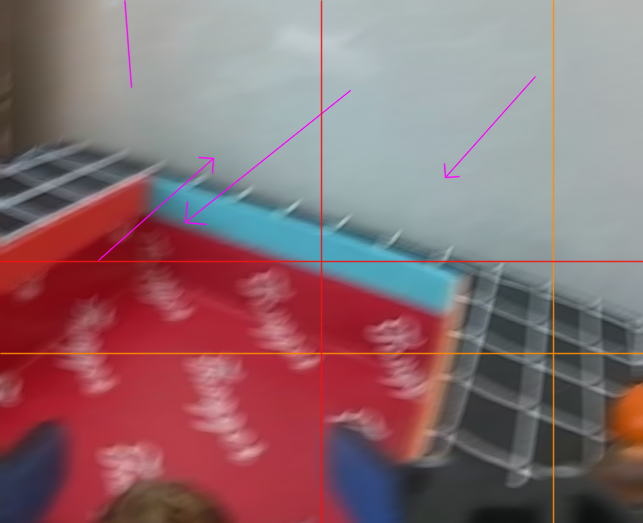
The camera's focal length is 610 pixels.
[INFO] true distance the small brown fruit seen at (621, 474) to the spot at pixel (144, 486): 8 inches.
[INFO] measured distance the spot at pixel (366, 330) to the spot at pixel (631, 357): 8 inches.
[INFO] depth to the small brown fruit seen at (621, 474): 9 inches.
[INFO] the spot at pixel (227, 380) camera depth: 11 inches.
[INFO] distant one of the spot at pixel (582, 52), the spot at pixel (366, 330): The spot at pixel (582, 52).
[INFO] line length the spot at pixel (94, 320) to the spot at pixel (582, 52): 15 inches.
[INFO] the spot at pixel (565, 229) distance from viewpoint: 18 inches.
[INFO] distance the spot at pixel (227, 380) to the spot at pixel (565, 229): 12 inches.
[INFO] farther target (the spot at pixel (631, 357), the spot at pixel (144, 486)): The spot at pixel (631, 357).
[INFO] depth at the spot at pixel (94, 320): 11 inches.
